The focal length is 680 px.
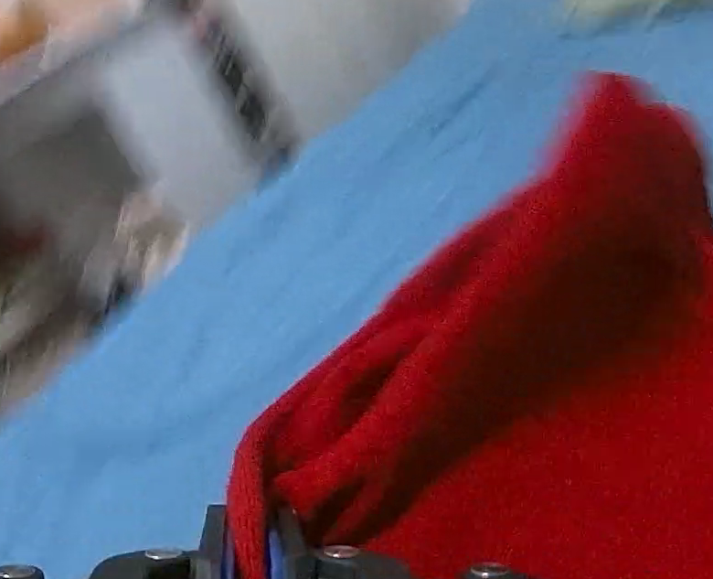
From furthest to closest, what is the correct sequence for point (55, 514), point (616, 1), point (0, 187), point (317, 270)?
point (0, 187) > point (616, 1) > point (317, 270) > point (55, 514)

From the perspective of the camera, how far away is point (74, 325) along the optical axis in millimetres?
1232

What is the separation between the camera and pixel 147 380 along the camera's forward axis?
55.5 centimetres

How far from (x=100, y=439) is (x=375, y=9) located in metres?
1.357

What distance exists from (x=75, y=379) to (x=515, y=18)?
1044mm

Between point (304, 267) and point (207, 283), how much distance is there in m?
0.121

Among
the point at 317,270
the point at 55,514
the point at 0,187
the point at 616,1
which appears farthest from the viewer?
the point at 0,187

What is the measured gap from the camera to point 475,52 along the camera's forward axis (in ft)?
3.663

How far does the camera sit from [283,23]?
1376mm

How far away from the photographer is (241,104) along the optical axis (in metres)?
1.323

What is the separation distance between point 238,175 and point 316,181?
0.538m

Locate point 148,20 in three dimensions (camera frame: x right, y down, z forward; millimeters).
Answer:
(-380, -532, 1209)

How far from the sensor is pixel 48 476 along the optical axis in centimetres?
47.9

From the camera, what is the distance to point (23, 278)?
3.892ft

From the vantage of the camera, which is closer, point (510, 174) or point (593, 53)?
point (510, 174)

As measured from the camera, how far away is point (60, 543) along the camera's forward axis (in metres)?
0.404

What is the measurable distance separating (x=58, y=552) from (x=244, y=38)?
114.0 centimetres

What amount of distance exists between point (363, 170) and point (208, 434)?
45.2 cm

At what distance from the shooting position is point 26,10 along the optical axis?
3.509 feet

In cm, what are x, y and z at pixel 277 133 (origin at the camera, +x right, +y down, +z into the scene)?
(-15.5, -32.3, 137.2)

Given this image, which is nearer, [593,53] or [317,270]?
[317,270]

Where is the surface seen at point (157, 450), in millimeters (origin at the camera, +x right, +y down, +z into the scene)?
(-140, 113, 460)
